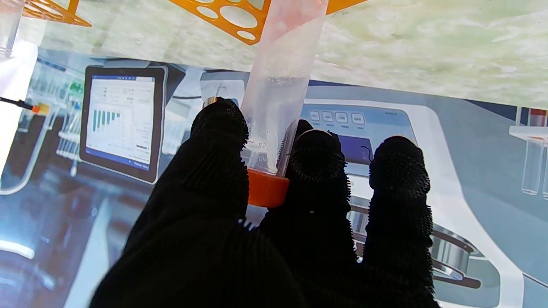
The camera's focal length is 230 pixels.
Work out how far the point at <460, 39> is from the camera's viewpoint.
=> 8.5 in
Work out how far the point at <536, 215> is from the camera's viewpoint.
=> 18.0 in
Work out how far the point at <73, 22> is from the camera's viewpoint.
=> 11.5 in
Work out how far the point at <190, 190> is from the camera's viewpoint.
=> 2.7 in
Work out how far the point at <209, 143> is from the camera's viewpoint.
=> 3.1 in
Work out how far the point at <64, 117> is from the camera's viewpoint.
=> 35.4 in
